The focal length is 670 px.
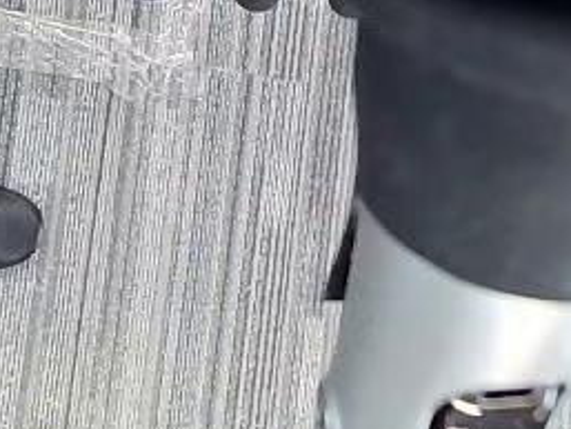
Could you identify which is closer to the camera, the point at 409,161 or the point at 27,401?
the point at 409,161

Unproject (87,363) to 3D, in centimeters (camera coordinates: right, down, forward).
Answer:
(-16.3, 12.1, 59.5)

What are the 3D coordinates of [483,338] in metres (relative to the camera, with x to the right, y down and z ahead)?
(0.020, 0.012, 0.068)

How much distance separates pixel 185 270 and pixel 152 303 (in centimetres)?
3.9

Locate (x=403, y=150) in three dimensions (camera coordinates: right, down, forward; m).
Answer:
(0.010, -0.006, 0.059)

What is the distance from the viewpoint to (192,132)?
598 millimetres

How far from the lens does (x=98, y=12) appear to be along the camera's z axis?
563mm

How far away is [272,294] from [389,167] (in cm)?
58.1

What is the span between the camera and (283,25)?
613 mm

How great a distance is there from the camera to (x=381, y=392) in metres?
0.079

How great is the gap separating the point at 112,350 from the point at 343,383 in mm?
538

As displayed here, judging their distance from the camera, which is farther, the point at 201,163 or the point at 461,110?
the point at 201,163

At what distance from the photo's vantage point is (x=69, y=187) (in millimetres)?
573

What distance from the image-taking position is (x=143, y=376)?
610mm

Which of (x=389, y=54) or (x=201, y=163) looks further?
(x=201, y=163)

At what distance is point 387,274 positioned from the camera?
6.9cm

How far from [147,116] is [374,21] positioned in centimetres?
55.1

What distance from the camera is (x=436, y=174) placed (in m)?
0.058

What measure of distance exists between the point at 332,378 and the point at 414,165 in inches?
1.92

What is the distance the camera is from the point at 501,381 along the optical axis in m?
0.071
